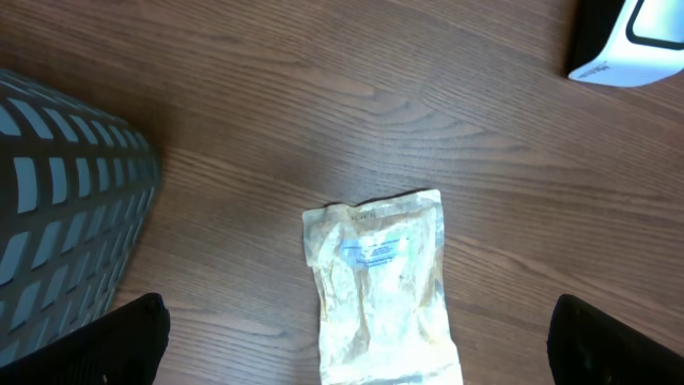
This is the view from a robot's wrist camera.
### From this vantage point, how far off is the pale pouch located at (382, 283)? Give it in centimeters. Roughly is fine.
36 cm

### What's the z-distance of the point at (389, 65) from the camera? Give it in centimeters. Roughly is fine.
36 cm

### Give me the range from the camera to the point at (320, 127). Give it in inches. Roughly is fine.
14 in

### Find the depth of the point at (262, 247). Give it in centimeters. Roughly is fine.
38 cm

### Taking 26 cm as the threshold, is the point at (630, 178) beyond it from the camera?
yes

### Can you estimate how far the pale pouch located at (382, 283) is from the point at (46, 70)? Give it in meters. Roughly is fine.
0.40 m

